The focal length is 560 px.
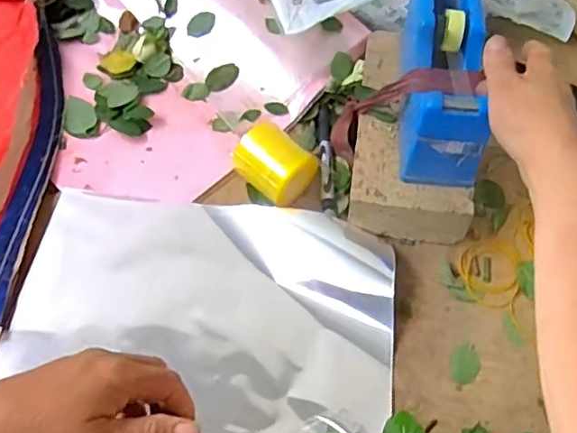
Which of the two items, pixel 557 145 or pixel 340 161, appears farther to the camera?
pixel 340 161

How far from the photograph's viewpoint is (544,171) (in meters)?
0.32

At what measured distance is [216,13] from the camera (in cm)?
63.9

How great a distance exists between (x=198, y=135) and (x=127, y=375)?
0.33m

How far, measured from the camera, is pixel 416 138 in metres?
0.46

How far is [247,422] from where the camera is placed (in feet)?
1.44

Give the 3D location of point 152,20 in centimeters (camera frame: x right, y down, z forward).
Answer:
(-15.5, -22.5, 64.4)

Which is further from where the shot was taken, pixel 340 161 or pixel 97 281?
pixel 340 161

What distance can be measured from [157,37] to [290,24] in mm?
157

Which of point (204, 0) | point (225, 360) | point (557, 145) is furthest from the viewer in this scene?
point (204, 0)

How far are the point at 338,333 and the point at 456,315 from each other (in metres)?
0.11

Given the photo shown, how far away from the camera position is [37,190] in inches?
21.44

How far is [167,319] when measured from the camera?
19.42 inches

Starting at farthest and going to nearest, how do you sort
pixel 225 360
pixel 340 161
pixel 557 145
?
pixel 340 161 > pixel 225 360 > pixel 557 145

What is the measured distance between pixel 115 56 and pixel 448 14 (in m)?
0.38

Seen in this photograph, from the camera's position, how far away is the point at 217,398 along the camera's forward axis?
1.491ft

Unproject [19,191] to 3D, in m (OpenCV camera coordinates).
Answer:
(-0.248, -0.024, 0.535)

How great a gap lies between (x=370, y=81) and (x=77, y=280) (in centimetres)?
34.4

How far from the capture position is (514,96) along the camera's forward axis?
354mm

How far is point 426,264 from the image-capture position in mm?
524

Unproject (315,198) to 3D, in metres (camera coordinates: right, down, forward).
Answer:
(0.028, -0.019, 0.569)

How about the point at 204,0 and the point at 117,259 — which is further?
the point at 204,0

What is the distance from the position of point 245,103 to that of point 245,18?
102mm
